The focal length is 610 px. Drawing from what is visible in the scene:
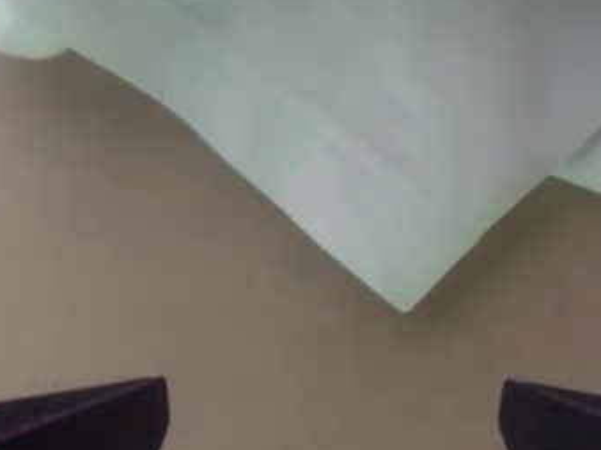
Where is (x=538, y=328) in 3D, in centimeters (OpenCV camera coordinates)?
(6.2, 2.7, 15.1)

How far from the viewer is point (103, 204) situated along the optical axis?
17.6cm

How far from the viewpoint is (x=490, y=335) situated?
6.00 inches

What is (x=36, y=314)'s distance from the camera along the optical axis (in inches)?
6.80

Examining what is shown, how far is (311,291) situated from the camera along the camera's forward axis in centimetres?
16.2

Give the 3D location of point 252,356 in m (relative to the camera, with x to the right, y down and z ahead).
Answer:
(-0.013, 0.035, 0.161)

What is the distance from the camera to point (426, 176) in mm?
139

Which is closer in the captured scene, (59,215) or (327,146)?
(327,146)

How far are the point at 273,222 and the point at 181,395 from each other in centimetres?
5.4

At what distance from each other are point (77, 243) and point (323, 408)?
8.7 centimetres

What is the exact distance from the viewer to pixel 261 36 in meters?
0.14

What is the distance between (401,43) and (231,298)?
8.0 cm

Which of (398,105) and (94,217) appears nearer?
(398,105)

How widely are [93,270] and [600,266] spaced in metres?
0.14

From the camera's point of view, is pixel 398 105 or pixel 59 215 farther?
pixel 59 215

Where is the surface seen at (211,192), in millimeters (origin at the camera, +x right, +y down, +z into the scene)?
(-25, -9, 171)

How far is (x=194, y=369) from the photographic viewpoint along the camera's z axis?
0.533ft

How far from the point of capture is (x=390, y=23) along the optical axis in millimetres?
137

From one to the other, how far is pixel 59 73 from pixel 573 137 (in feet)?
0.52

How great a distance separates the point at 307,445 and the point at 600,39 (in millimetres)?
127

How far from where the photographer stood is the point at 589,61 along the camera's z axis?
133 mm
